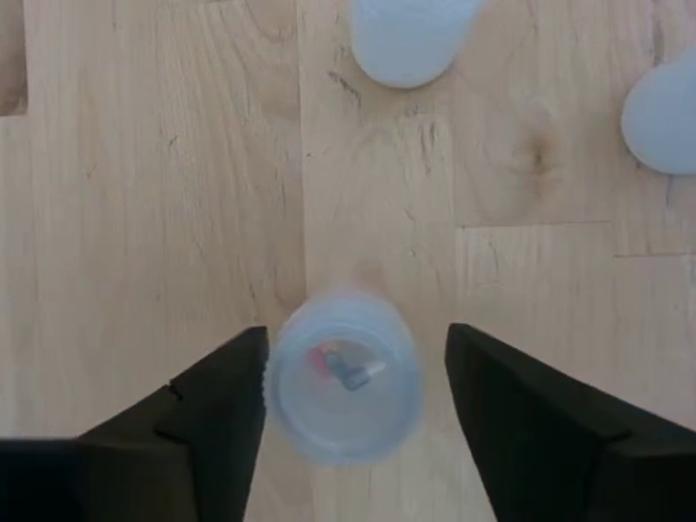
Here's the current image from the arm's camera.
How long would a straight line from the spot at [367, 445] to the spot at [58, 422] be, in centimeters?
11.3 centimeters
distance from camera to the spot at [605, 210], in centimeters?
14.6 centimeters
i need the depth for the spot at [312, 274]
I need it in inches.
5.9 inches
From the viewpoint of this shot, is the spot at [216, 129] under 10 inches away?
yes
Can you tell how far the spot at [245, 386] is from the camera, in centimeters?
8.0 centimeters
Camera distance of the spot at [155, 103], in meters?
0.149 meters
